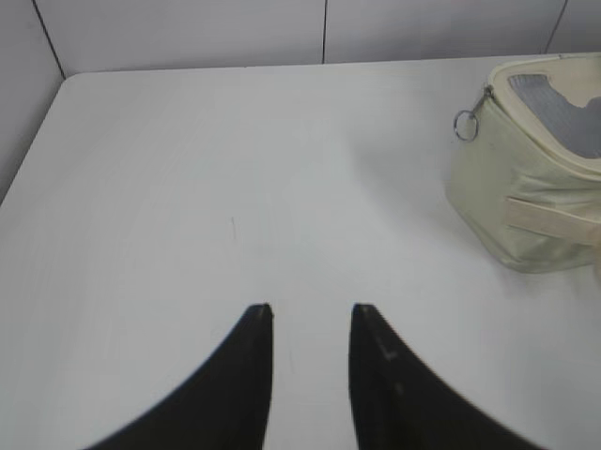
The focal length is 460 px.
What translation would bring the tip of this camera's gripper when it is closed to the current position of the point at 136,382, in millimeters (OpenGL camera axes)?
(-128, -96, -235)

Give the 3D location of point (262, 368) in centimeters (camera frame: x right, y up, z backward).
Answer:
(-0.8, -3.4, -9.8)

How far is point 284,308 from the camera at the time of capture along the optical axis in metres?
0.399

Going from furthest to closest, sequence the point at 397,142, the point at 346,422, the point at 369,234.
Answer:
1. the point at 397,142
2. the point at 369,234
3. the point at 346,422

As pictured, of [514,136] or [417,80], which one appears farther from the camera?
[417,80]

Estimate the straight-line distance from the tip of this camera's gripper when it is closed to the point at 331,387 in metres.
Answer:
0.254

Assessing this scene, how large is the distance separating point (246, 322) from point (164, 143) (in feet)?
1.596

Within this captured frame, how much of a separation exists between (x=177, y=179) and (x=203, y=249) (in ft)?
0.353

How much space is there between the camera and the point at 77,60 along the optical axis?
652 millimetres

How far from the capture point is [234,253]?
441mm

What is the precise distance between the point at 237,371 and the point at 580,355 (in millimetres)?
382

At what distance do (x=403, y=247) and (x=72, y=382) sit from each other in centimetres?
30.4

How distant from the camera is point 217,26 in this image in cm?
64.7

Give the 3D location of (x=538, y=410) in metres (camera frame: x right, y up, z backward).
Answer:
(0.174, -0.147, -0.342)

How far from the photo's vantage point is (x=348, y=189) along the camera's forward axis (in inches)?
19.78

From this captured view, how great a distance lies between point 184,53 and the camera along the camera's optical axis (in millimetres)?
668

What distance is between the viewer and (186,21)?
636 millimetres

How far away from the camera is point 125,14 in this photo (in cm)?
61.8

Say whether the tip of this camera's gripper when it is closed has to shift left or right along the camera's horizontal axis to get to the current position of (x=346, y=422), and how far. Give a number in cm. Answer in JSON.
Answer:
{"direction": "right", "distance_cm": 3.0}

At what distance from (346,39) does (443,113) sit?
7.68 inches

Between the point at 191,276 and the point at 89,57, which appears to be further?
the point at 89,57

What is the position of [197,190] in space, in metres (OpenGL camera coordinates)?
(-0.111, 0.021, -0.500)

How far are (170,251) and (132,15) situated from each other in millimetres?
362

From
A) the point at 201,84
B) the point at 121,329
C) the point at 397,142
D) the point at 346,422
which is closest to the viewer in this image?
the point at 346,422

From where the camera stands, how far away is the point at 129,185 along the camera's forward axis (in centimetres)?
50.6

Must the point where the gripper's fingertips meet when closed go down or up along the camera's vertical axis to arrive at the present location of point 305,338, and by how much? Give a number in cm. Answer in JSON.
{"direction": "down", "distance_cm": 7.1}

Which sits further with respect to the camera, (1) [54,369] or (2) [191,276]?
(2) [191,276]
